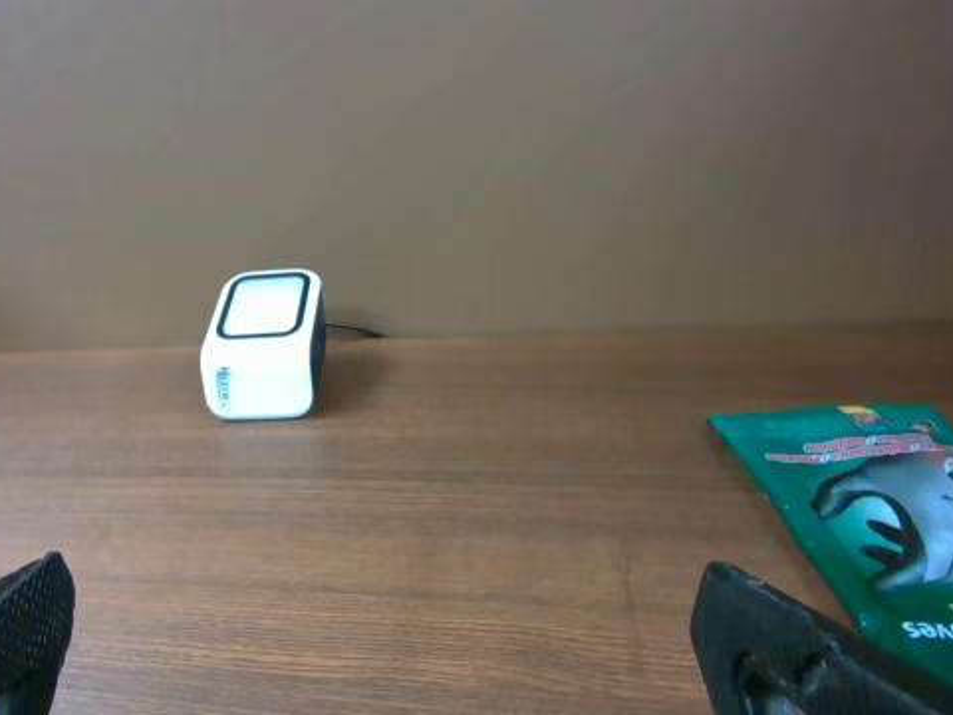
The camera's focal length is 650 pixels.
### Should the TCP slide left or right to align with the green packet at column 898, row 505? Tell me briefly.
Right.

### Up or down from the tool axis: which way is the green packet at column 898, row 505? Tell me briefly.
It's down.

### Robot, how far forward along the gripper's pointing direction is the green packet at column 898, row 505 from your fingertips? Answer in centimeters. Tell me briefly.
20.8 centimetres forward.

